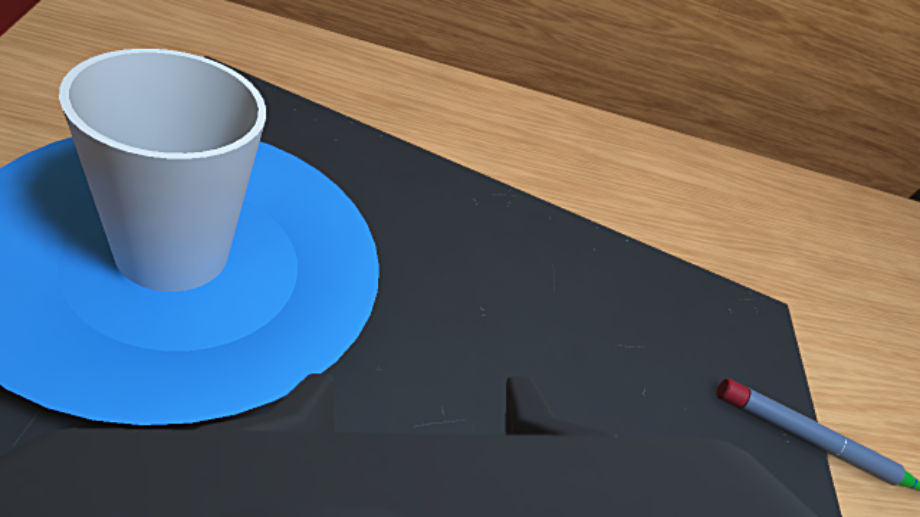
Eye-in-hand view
<question>Tell me whether the cup located at column 163, row 193 or the marker located at column 815, row 434 is closer to the end effector's fingertips. Use a full sentence.</question>
<answer>Of the cup located at column 163, row 193 and the marker located at column 815, row 434, the fingers are closer to the cup.</answer>
<question>Distance of the plate located at column 186, row 338 from the gripper fingertips in centimeters? Roughly is fine. Reply in plain English.</question>
<answer>Distance from the fingertips to the plate located at column 186, row 338: 16 cm.</answer>
<question>Distance from the jaw tips to pixel column 607, row 352 along the approach axis in centimeters? Roughly is fine. Use a full sentence.</question>
<answer>Only counting the approach direction, pixel column 607, row 352 is forward of the fingertip plane by 20 cm.</answer>
